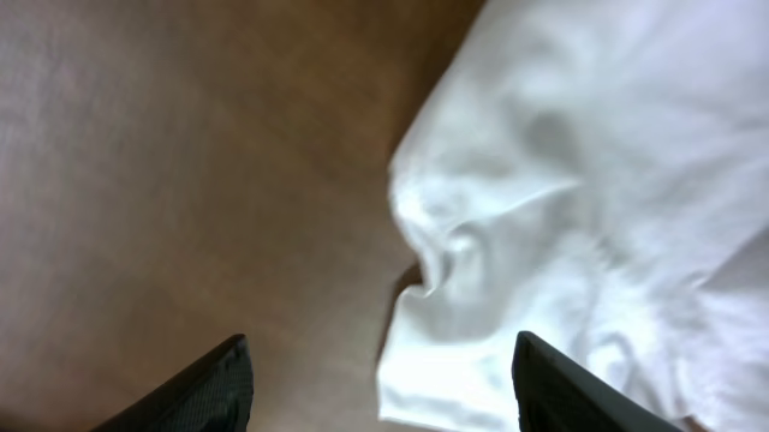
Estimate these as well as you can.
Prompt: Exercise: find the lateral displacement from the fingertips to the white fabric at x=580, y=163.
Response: Right: 2.9 in

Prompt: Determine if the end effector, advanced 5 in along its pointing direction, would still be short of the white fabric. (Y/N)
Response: N

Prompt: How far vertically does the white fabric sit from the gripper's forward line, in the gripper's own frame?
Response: Up: 1.0 in

